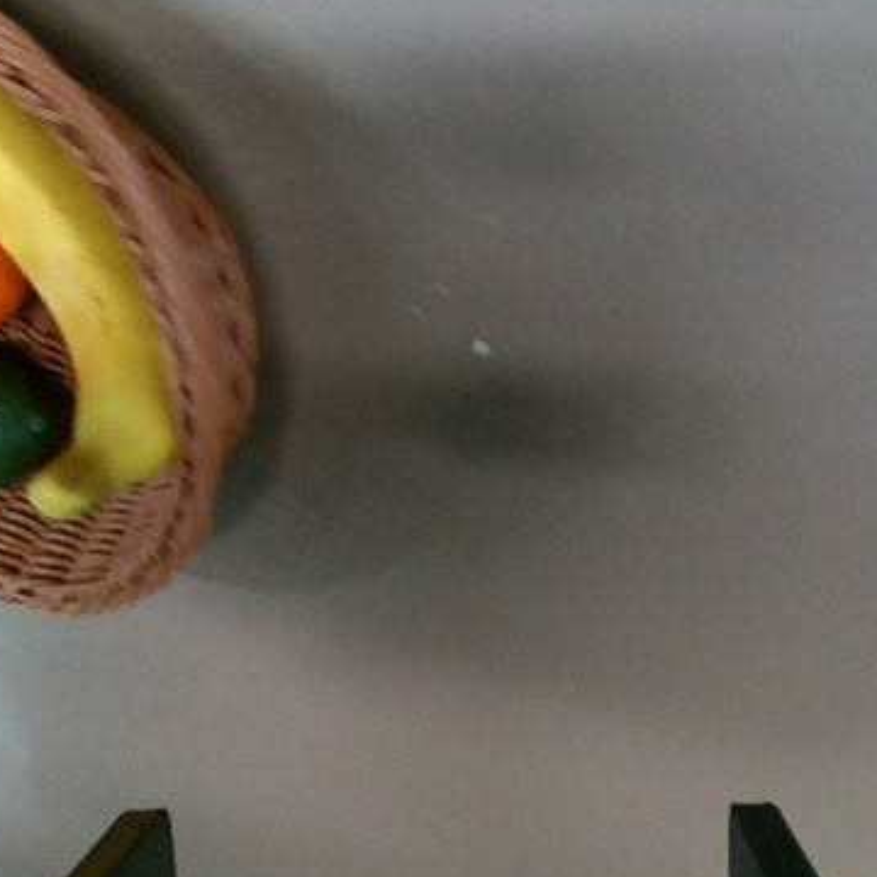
**Question:** Move the jaws to point at the basket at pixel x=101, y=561: how far each way? No need to be exact.
**Answer:** left by 157 millimetres and up by 1 millimetre

**Question:** What's the depth to the basket? No need to be exact.
**Answer:** 386 millimetres

